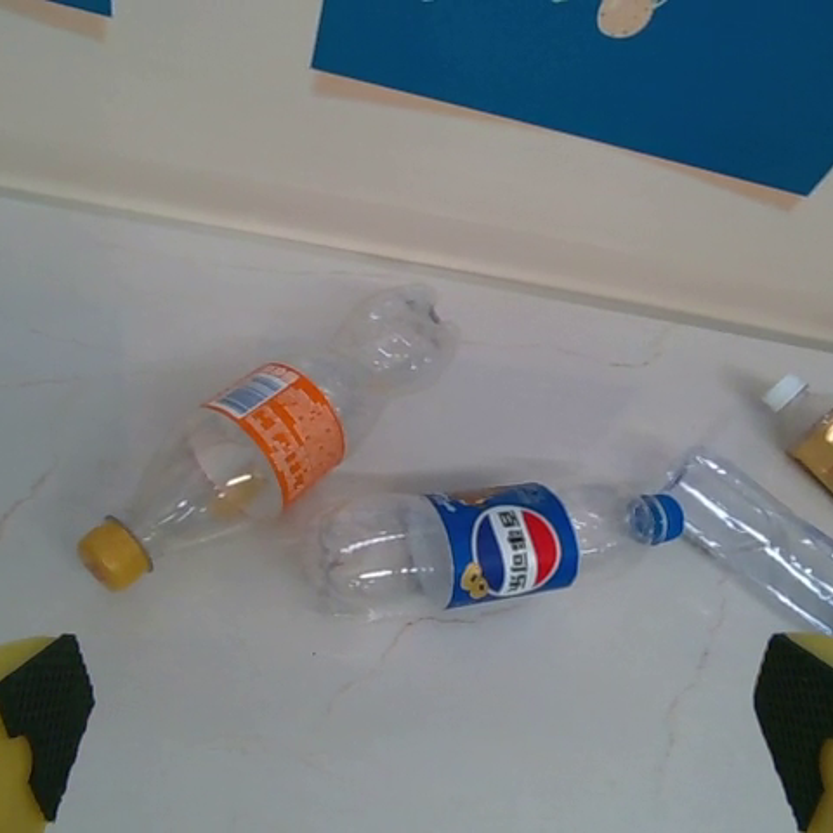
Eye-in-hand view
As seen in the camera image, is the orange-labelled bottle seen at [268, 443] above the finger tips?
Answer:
yes
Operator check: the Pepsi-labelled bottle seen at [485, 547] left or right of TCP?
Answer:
right
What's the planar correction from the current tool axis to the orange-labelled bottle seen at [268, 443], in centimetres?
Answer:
left 7.1, then down 8.5
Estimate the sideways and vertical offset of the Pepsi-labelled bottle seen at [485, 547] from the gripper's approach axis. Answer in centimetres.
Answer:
right 3.7, then down 14.0
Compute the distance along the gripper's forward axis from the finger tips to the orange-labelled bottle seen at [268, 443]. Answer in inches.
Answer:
8.8
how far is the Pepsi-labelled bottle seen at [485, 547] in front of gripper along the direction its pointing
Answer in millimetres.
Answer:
216
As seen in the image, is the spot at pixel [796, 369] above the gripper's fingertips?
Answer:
yes
